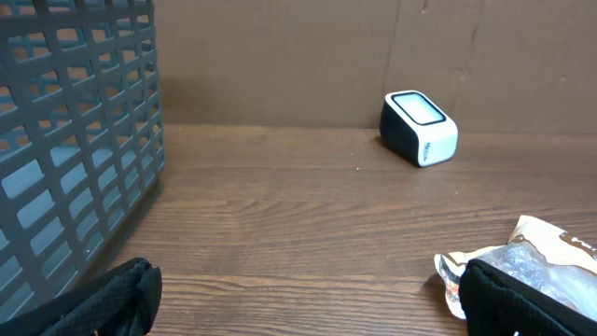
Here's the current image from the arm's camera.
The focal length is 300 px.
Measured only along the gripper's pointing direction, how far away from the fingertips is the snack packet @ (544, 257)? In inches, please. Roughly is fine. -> 6 in
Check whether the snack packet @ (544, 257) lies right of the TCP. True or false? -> True
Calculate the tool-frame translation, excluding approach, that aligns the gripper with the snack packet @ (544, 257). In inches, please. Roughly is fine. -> Right: 9 in, down: 5 in
